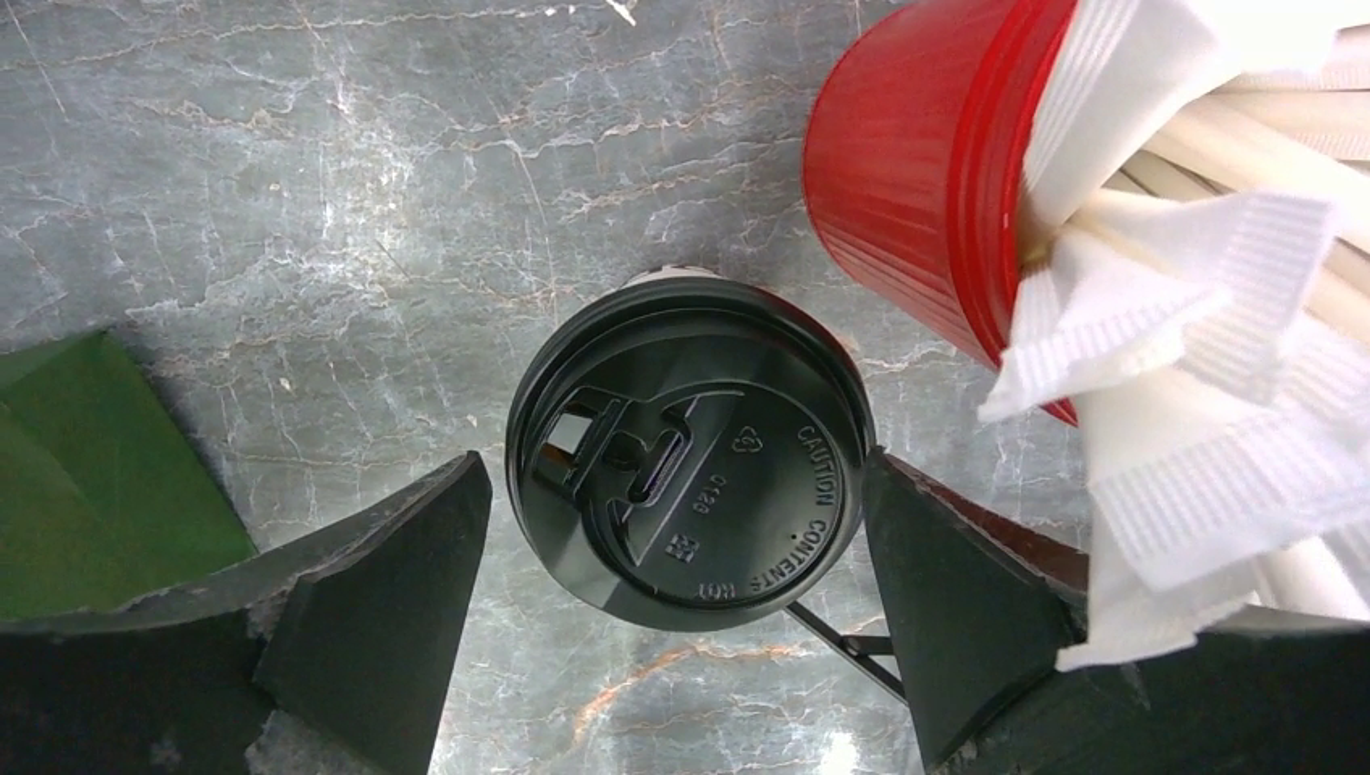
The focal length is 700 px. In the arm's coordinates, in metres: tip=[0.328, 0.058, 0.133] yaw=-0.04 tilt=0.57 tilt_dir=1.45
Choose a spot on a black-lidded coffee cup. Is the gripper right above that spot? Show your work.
Black-lidded coffee cup: at (692, 439)
Spot straight below the gripper: (673, 457)
Gap right in the picture ≈ 0.004 m
Gap up in the picture ≈ 0.003 m
Picture right, in the arm's axes = (cos(yaw), sin(yaw)) = (cos(-0.04), sin(-0.04)) = (0.999, -0.040)
Picture up, in the arm's axes = (-sin(yaw), cos(yaw)) = (0.040, 0.999)
Move = gap right × picture right + gap up × picture up = 0.004 × (0.999, -0.040) + 0.003 × (0.040, 0.999) = (0.004, 0.003) m
New position = tip + move = (0.328, 0.058) + (0.004, 0.003) = (0.332, 0.061) m
Length of the move = √(0.004² + 0.003²) = 0.005 m
Lined up (within 0.02 m)? 0.005 < 0.02, so yes
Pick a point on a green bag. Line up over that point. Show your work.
Green bag: at (121, 525)
Spot straight below the gripper: (673, 457)
Gap right in the picture ≈ -0.178 m
Gap up in the picture ≈ -0.051 m
Picture right, in the arm's axes = (cos(yaw), sin(yaw)) = (cos(-0.04), sin(-0.04)) = (0.999, -0.040)
Picture up, in the arm's axes = (-sin(yaw), cos(yaw)) = (0.040, 0.999)
Move = gap right × picture right + gap up × picture up = -0.178 × (0.999, -0.040) + (-0.051) × (0.040, 0.999) = (-0.180, -0.044) m
New position = tip + move = (0.328, 0.058) + (-0.180, -0.044) = (0.148, 0.014) m
Length of the move = √((-0.180)² + (-0.044)²) = 0.185 m
Already lined up (within 0.02 m)? 0.185 ≥ 0.02, so no
